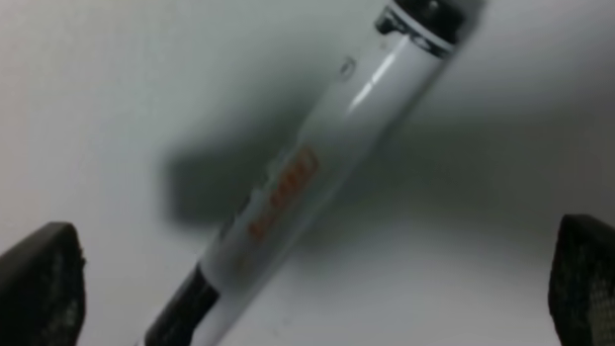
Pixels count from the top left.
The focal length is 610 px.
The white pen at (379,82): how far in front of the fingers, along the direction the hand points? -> Approx. 12 millimetres
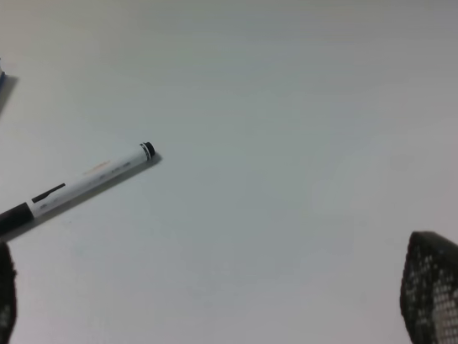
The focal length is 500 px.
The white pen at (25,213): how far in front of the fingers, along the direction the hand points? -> Approx. 250 millimetres
